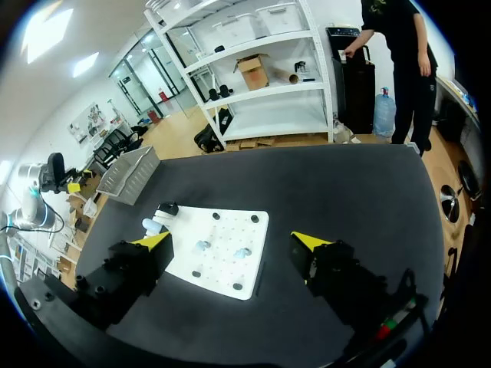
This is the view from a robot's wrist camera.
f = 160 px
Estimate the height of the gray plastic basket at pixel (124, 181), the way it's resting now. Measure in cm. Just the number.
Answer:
8.1
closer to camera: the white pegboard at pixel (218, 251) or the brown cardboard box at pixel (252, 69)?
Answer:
white pegboard
